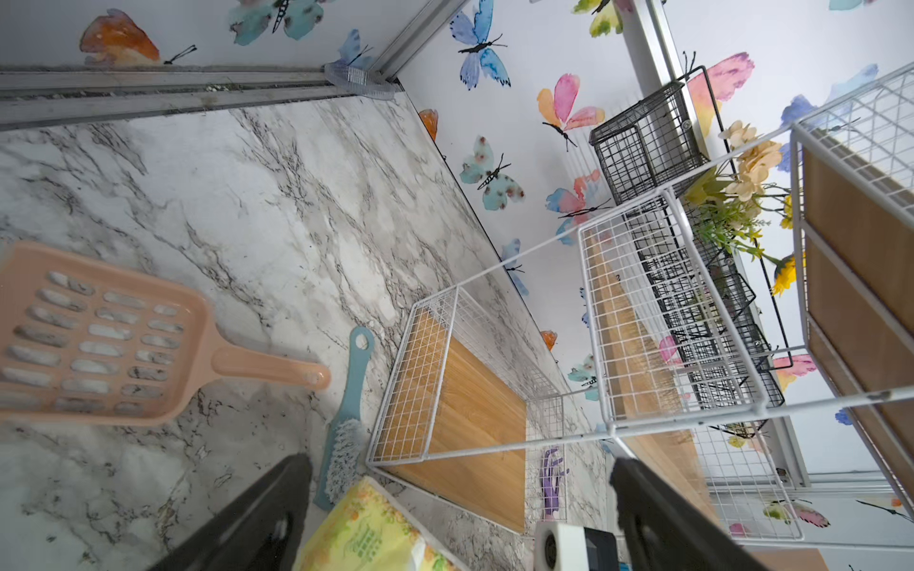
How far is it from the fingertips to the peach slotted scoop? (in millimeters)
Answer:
Looks like 239 millimeters.
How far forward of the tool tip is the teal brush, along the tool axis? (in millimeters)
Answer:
Estimated 148 millimeters.
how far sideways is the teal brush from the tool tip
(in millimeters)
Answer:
Probably 108 millimeters to the left.
